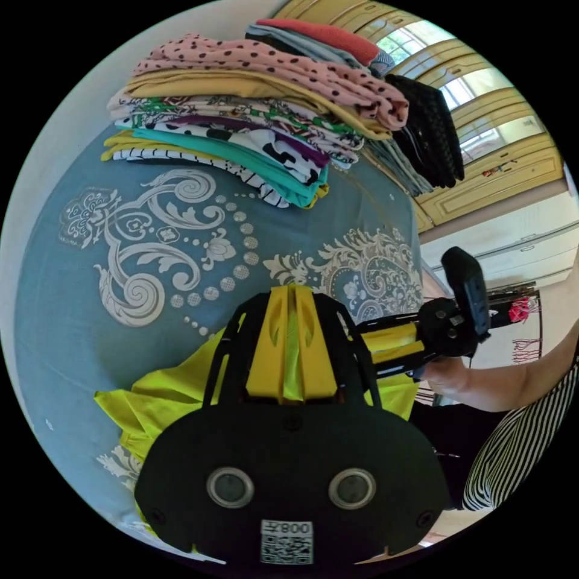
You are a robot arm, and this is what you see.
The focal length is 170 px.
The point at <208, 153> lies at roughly seventeen centimetres from the camera.
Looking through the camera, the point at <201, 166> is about twenty-two centimetres away.
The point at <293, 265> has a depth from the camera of twenty-seven centimetres.
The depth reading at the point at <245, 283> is twenty-four centimetres.
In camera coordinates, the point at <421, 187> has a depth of forty-nine centimetres.
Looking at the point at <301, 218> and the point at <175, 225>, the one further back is the point at <301, 218>.
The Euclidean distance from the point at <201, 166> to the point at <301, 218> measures twenty-one centimetres.
